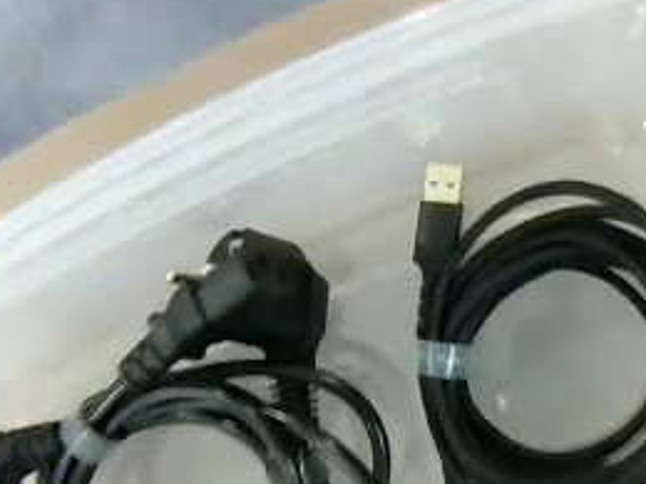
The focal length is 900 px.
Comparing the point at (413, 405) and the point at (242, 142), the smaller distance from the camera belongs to the point at (242, 142).
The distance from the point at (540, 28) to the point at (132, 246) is 14.5 centimetres.
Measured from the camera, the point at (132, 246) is 28.8 centimetres away.
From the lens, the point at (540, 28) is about 21.5 centimetres away.
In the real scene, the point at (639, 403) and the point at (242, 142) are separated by 16.3 centimetres, point to point.
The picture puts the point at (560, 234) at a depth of 27.1 centimetres.
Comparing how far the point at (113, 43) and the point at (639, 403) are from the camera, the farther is the point at (113, 43).
